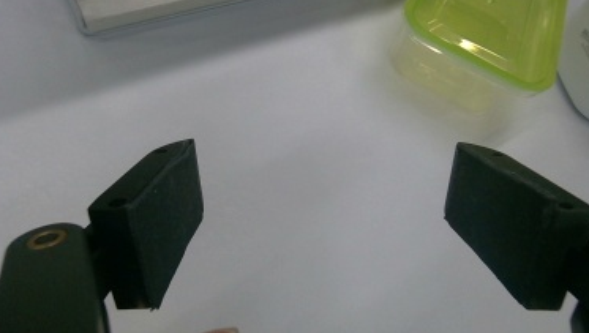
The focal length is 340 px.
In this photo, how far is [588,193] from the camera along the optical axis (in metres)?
0.251

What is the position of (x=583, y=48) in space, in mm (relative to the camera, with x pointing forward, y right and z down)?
(271, 234, -96)

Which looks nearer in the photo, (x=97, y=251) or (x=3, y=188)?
(x=97, y=251)

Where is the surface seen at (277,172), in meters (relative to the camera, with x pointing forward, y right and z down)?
(0.210, -0.010, 0.004)

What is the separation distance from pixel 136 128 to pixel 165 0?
0.096 metres

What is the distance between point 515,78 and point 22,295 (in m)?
0.258

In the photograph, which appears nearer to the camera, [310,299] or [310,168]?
[310,299]

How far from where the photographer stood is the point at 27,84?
204mm

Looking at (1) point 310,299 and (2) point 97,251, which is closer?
(2) point 97,251

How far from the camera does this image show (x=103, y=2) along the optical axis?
22.5cm

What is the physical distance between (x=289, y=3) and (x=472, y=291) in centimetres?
24.7

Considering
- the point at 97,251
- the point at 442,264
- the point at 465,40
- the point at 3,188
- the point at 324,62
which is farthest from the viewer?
the point at 324,62

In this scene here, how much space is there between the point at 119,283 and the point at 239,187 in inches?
5.01

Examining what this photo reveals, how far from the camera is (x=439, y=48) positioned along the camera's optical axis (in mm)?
219

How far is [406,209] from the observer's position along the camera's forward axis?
0.216m

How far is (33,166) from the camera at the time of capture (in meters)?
0.184

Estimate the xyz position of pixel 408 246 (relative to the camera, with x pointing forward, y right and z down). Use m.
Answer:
(0.205, 0.069, 0.049)

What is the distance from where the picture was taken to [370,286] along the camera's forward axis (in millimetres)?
190

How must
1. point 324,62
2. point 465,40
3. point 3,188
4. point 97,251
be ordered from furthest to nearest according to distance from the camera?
1. point 324,62
2. point 465,40
3. point 3,188
4. point 97,251

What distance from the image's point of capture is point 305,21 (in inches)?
10.74

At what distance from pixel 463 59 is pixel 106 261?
226 mm

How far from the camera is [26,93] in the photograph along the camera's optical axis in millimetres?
201

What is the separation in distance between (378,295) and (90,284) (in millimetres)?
163
